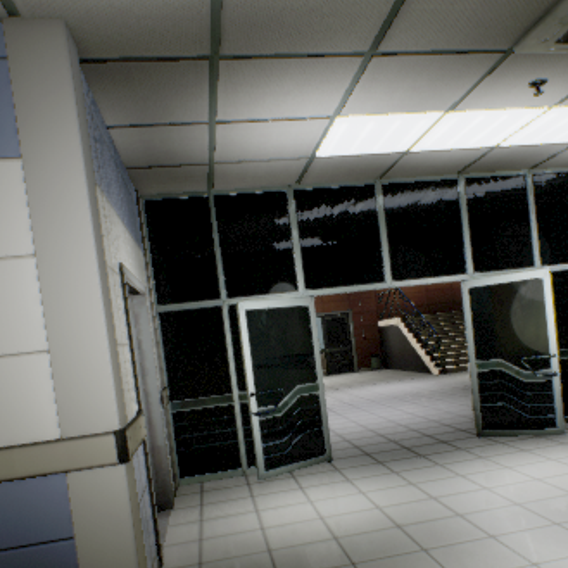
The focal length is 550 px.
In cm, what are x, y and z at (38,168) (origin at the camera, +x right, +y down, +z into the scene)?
(-125, -56, 302)

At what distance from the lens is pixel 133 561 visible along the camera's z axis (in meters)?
2.83

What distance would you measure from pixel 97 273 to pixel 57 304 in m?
0.26

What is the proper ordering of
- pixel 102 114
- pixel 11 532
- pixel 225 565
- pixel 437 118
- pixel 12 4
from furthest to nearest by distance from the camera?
pixel 437 118 > pixel 102 114 > pixel 225 565 > pixel 12 4 > pixel 11 532

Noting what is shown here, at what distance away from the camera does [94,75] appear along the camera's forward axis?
3720 millimetres

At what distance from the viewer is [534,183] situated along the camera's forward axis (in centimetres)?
716

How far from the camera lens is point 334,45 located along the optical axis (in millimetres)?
3658

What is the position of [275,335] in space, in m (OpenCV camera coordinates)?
(-0.09, 0.62, 6.23)

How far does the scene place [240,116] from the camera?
458 cm

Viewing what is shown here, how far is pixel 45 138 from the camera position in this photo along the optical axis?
3041 millimetres

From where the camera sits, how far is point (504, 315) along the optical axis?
659 centimetres

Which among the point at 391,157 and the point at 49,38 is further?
the point at 391,157

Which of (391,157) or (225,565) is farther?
(391,157)

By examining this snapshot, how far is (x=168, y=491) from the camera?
5179 mm

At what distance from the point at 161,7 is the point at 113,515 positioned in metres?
2.66

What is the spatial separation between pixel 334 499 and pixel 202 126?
3401 millimetres

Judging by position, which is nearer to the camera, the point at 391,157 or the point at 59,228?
the point at 59,228

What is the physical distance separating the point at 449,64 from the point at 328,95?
88 centimetres

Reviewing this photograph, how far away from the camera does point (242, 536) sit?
419 centimetres

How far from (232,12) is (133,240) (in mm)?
2591

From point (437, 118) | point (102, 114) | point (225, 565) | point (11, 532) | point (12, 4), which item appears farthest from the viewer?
point (437, 118)

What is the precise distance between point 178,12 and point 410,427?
20.9 feet

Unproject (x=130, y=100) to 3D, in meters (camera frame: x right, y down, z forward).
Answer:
(-1.05, -1.23, 4.12)
